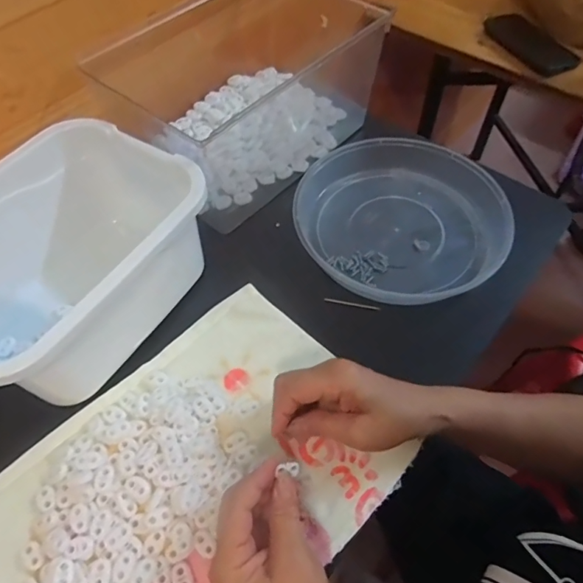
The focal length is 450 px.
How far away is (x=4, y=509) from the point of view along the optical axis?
1.198 feet

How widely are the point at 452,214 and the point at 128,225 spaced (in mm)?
387

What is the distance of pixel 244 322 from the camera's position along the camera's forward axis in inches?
17.82

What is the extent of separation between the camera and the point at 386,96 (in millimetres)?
1212

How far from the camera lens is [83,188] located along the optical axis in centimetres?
49.4

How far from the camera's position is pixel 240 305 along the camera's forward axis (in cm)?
45.6

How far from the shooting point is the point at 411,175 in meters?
0.578

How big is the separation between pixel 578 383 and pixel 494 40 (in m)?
0.604

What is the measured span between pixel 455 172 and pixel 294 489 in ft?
1.380

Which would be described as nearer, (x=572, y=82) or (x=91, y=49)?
(x=91, y=49)

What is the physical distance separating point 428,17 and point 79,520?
3.144 feet

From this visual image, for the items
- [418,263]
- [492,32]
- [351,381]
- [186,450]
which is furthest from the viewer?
[492,32]

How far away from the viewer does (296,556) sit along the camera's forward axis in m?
0.281

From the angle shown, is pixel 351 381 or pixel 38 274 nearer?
pixel 351 381

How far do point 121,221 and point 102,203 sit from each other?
0.029 m

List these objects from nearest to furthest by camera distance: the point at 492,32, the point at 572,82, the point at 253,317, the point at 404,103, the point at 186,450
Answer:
the point at 186,450, the point at 253,317, the point at 572,82, the point at 492,32, the point at 404,103

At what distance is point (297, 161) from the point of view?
0.592 m

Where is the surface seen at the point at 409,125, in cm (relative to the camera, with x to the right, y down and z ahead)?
(32.6, -45.3, 125.1)

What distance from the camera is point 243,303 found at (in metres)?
0.458

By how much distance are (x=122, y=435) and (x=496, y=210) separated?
462 millimetres

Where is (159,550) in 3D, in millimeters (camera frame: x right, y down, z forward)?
(-102, 202, 339)

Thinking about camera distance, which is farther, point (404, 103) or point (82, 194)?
point (404, 103)

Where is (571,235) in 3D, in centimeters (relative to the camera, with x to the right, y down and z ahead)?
(83.5, -16.3, 132.8)
